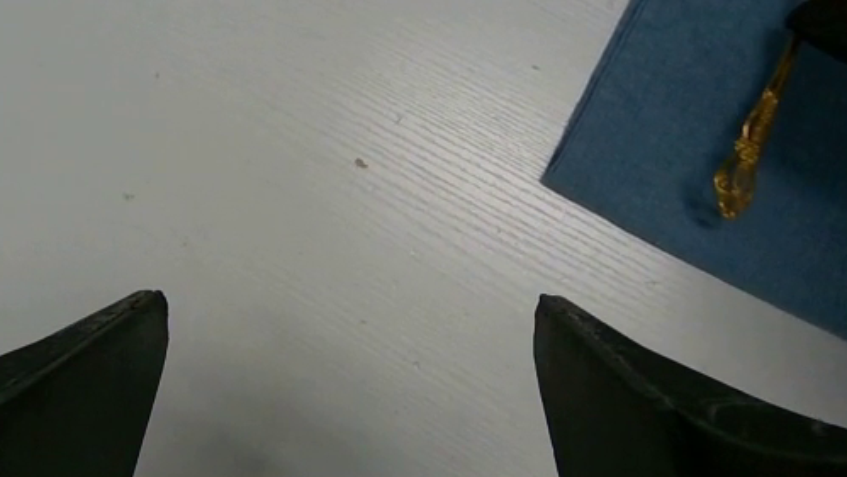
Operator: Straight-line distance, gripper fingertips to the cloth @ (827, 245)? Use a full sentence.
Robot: Measured at the fingertips, my distance to the cloth @ (827, 245) is 293 millimetres.
